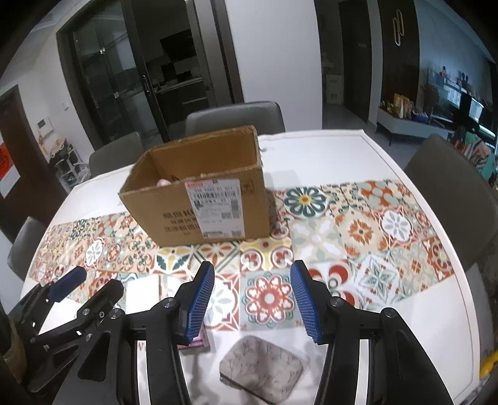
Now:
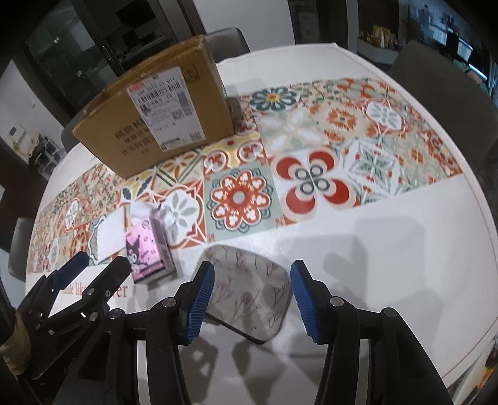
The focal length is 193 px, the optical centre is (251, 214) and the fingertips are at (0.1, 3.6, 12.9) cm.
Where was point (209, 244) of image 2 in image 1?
[241, 332]
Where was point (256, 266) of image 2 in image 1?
[280, 357]
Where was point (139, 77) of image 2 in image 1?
[199, 177]
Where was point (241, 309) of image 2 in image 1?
[262, 381]
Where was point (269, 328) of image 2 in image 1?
[281, 395]
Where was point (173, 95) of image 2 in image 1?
[227, 200]
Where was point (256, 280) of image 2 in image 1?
[278, 365]
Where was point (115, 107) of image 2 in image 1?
[169, 194]
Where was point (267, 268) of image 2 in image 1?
[288, 359]
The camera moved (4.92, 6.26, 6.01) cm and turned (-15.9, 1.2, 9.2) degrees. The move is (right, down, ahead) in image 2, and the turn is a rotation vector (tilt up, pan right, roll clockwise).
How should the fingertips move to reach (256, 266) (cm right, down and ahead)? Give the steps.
Match in image 1: (280, 357)
Lens distortion: too large to triangulate
Depth: about 16.4 cm
Right of the camera = (x - centre x) * depth / focal length = (256 - 251) * 16.4 / 193 = 0.4 cm
Down from the camera = (y - centre y) * depth / focal length = (266 - 214) * 16.4 / 193 = 4.4 cm
Offset = (right, down, depth) - fingertips = (0.4, 4.4, 16.4) - (0.1, 3.6, 12.9) = (0.3, 0.8, 3.5) cm
Would the fingertips close on that exact spot? no
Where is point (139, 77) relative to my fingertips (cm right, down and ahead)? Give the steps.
Match in image 1: (199, 177)
Lens distortion: too large to triangulate
Depth: about 15.3 cm
Right of the camera: about -13.1 cm
Down from the camera: about -16.0 cm
Offset = (right, down, depth) - fingertips = (-13.1, -16.0, 15.3) - (0.1, 3.6, 12.9) = (-13.2, -19.6, 2.4) cm
Would the fingertips close on that exact spot? no
